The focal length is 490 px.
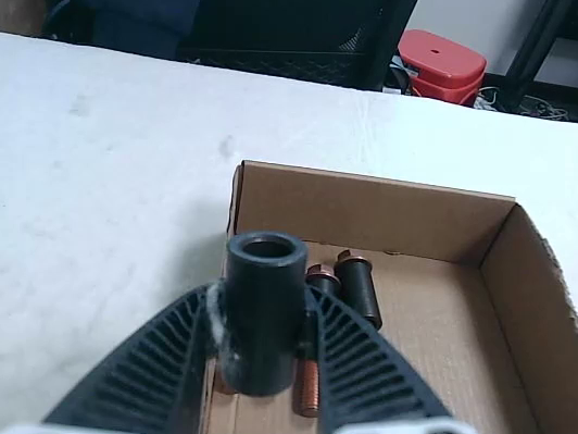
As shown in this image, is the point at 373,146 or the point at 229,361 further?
the point at 373,146

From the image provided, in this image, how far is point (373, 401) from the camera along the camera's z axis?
90mm

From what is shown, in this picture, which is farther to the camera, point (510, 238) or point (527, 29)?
point (527, 29)

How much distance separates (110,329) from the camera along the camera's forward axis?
0.23 metres

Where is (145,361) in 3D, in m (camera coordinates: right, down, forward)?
(-0.029, 0.029, 0.100)

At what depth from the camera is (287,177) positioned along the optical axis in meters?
0.26

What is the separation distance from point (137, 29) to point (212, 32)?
0.18 meters

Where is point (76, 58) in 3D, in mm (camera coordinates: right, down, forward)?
(-183, -137, 421)

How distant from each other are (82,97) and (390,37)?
44.1 cm

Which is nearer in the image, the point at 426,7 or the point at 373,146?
the point at 373,146

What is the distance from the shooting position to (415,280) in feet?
0.95

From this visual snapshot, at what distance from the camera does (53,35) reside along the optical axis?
0.72 meters

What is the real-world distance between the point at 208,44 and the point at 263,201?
1.457ft

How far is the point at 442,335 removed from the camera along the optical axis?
10.33 inches

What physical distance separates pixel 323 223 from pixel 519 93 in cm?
220.2

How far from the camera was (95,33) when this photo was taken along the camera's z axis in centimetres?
47.5

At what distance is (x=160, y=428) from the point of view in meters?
0.08
